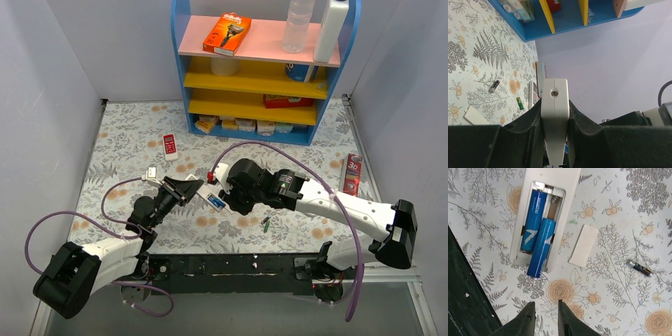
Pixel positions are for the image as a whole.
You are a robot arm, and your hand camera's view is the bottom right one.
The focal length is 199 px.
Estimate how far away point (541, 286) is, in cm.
31.2
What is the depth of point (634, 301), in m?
0.318
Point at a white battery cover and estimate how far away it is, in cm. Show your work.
Position in the image: (584, 246)
Edges: (576, 265), (591, 226)
Apparent size = sqrt((591 - 576)^2 + (265 - 226)^2) = 42 px
Physical size: about 6.1 cm
Depth = focal length * physical size / apparent size = 199 * 6.1 / 42 = 28.9 cm
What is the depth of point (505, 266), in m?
0.305
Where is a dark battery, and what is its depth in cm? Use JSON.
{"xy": [639, 267], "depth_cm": 29.8}
